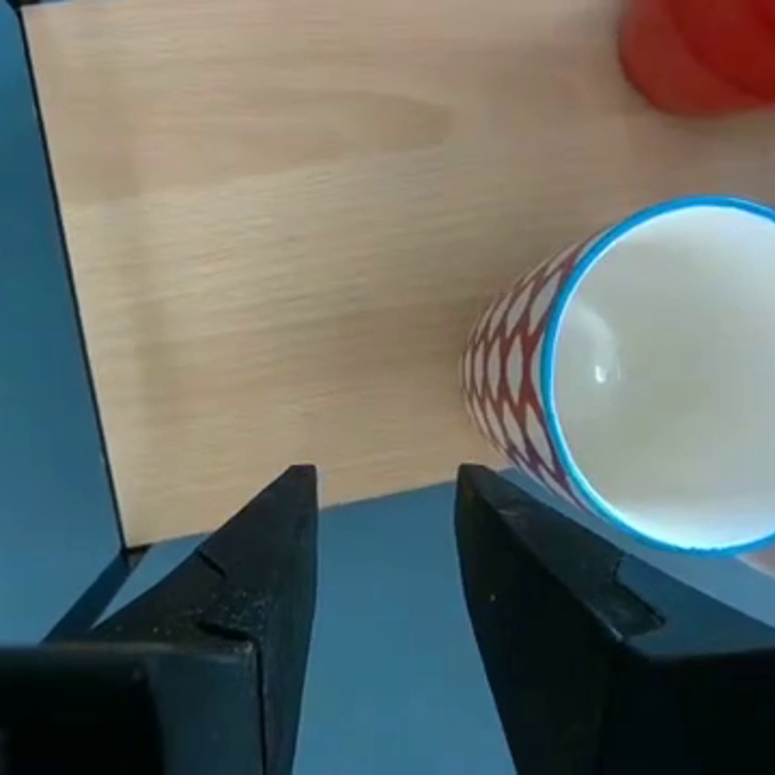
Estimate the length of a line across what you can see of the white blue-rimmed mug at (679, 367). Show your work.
Physical size ~ 8.1 cm
Endpoints: (634, 535), (726, 199)
Size in the image = sqrt((726 - 634)**2 + (535 - 199)**2) = 348 px
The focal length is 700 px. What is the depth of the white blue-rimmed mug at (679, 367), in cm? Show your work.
Distance = focal length * physical size / size in the image = 700 * 8.1 / 348 = 16.3 cm
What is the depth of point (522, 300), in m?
0.189
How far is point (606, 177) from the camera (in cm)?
26.9
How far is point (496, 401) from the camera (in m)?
0.205
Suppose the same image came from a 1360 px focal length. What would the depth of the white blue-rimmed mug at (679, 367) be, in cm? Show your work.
Distance = focal length * physical size / size in the image = 1360 * 8.1 / 348 = 31.7 cm
